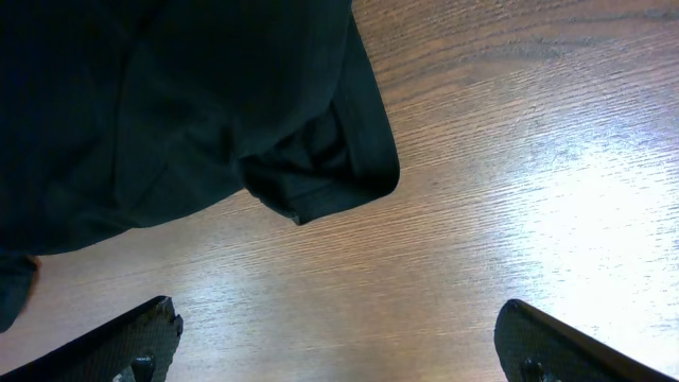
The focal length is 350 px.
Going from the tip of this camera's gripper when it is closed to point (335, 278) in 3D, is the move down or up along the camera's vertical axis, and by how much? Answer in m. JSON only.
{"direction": "down", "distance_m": 0.032}

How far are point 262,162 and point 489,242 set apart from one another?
15.7 cm

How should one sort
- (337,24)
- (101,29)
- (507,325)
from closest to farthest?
(507,325) → (337,24) → (101,29)

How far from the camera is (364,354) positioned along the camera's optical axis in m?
0.288

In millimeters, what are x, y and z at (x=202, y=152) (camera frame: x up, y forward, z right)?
(24, 219, -85)

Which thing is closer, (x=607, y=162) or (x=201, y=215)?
(x=607, y=162)

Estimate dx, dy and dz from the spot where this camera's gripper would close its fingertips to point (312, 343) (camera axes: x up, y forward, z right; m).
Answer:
(-0.095, 0.196, -0.020)

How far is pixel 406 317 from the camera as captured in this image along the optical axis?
265mm

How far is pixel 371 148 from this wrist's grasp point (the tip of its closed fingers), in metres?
0.127

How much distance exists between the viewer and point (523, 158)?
20.2cm

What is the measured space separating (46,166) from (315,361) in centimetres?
25.9

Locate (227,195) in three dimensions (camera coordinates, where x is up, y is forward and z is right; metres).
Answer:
(-0.004, 0.235, -0.074)

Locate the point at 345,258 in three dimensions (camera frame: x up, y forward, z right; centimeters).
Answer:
(-5.0, 25.0, 0.6)

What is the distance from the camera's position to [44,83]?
222 millimetres

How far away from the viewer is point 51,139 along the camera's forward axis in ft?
0.776

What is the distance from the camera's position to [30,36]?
0.694 ft

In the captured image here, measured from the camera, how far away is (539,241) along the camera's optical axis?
0.222 metres

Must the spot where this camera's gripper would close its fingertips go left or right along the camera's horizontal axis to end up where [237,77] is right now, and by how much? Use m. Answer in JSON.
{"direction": "left", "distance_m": 0.057}

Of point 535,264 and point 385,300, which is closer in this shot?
point 535,264

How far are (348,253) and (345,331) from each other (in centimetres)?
7.7

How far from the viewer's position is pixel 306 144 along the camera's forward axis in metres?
0.207

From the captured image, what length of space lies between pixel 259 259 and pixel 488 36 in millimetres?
209

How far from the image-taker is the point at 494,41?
179 millimetres

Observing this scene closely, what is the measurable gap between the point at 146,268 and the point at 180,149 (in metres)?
0.124

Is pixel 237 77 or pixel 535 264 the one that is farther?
pixel 535 264

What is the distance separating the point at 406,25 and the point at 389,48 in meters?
0.014

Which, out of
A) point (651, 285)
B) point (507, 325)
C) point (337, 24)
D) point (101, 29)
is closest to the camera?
point (507, 325)
